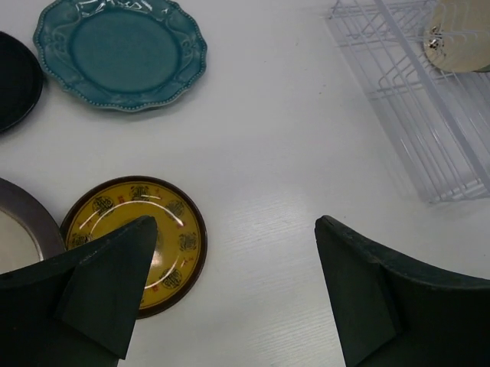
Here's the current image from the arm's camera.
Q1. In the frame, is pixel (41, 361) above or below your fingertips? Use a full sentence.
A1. Pixel (41, 361) appears below the fingertips in the frame.

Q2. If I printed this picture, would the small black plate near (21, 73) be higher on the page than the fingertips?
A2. Yes.

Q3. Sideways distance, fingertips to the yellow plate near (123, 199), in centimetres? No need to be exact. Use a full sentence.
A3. Measured left/right from the fingertips, the yellow plate near (123, 199) sits 13 cm left.

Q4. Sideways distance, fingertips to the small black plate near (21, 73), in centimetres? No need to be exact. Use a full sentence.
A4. Measured left/right from the fingertips, the small black plate near (21, 73) sits 25 cm left.

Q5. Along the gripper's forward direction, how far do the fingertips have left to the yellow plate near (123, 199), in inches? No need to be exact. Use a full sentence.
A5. Measured along the approach axis, the fingertips are short of the yellow plate near (123, 199) by 5 in.

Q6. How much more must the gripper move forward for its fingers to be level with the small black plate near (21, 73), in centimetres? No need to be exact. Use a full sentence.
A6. The approach-axis offset between the TCP and the small black plate near (21, 73) is 23 cm.

